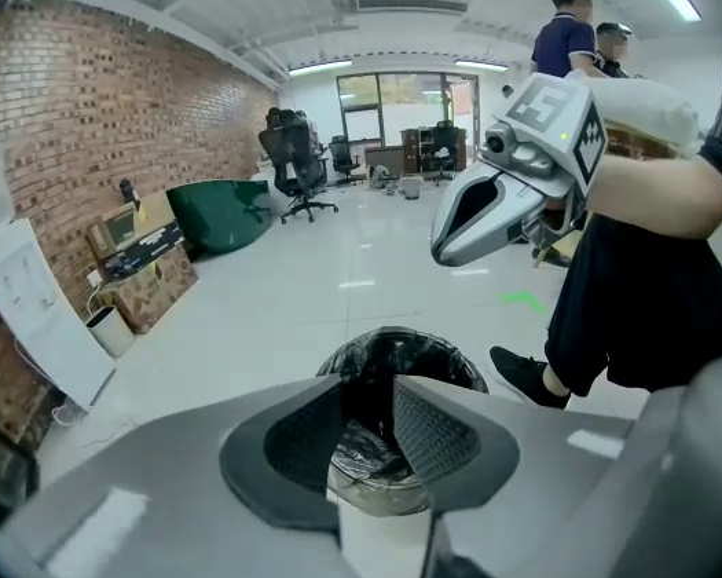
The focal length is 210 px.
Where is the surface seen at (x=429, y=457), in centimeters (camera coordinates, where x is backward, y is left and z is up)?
(-8.5, -3.3, -8.4)

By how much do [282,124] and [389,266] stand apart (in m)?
1.762

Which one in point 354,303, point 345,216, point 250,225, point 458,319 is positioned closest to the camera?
point 458,319

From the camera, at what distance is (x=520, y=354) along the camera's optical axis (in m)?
0.596

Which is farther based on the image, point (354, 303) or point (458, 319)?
point (354, 303)

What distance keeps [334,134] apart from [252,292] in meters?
5.050

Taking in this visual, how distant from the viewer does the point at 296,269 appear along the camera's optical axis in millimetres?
1309

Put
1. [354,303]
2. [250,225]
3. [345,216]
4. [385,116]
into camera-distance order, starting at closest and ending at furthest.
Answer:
[354,303] → [250,225] → [345,216] → [385,116]

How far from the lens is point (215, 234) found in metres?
1.617

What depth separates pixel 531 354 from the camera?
1.923ft

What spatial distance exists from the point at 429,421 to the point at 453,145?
15.394 ft

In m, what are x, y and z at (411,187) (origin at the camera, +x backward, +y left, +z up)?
(-2.601, -0.696, 1.382)

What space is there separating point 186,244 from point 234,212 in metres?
0.619

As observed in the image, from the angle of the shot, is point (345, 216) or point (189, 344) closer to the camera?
point (189, 344)

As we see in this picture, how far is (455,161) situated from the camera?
11.466ft

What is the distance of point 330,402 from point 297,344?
0.735m

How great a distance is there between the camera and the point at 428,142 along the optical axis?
11.547ft

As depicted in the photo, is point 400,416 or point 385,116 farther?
point 385,116

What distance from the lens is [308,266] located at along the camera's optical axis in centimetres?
131.8

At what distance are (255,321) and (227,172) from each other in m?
2.606

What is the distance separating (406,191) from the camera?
8.764 feet

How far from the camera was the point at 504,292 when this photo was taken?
86.7cm

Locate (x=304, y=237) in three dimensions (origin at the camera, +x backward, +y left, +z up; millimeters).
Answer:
(-1800, 510, 464)
